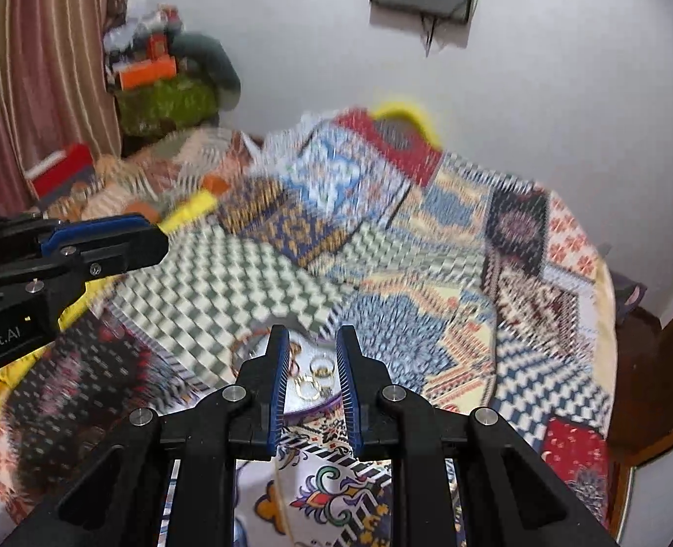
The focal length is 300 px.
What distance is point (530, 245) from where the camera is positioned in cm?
51.9

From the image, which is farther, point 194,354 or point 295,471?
point 194,354

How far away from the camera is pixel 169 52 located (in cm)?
96.9

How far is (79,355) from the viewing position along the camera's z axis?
0.849 ft

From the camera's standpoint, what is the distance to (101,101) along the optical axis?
42.52 inches

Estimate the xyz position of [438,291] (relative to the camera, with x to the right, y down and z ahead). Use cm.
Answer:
(12.3, 2.2, 35.0)

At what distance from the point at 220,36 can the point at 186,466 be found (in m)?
1.82

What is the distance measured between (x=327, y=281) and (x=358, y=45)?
1.21m

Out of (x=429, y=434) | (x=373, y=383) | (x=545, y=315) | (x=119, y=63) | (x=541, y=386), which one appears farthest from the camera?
(x=119, y=63)

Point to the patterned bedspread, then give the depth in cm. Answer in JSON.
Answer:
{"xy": [417, 280], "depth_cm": 36.5}

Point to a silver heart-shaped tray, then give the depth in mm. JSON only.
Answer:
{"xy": [308, 403], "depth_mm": 233}

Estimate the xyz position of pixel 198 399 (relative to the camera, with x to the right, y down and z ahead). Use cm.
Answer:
(-12.6, 12.0, 24.5)

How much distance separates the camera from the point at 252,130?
154.7cm

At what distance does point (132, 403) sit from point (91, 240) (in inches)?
8.07

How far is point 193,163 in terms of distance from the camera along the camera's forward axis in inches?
33.87

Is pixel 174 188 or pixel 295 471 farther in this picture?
pixel 174 188

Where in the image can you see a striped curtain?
[23,59]

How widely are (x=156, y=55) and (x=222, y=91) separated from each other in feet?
1.70

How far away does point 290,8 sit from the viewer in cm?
98.6

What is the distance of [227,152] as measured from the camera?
0.88m
